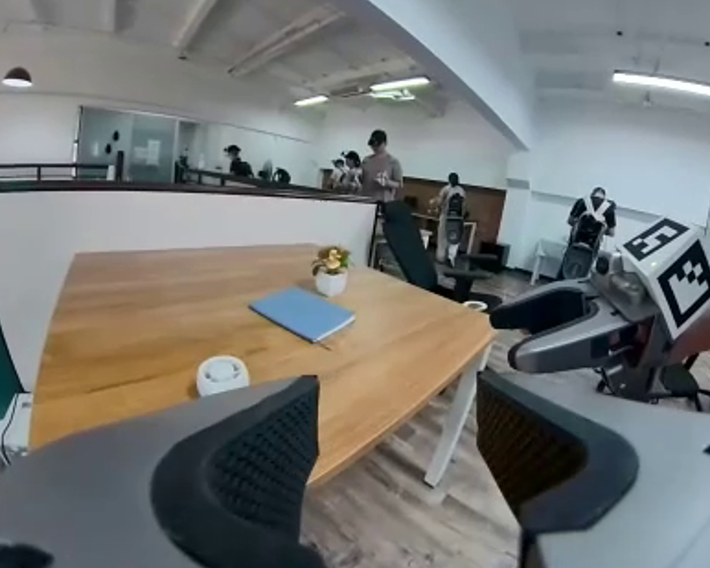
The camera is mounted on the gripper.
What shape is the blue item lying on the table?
Flat and rectangular
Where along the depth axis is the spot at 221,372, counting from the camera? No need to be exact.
roughly 40 cm
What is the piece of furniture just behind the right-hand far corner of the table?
A black office chair
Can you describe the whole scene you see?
I'm looking over a wooden table in a bright, white-walled room, with a flat blue item, a small potted plant and a round white object on it. Several people are standing in the background beyond a low partition and on the right. Parts of grippers show at the bottom and on the right, where one has black-and-white square markers.
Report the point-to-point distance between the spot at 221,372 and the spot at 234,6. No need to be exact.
roughly 505 cm
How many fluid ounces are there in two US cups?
Two US cups equal 16 US fluid ounces.
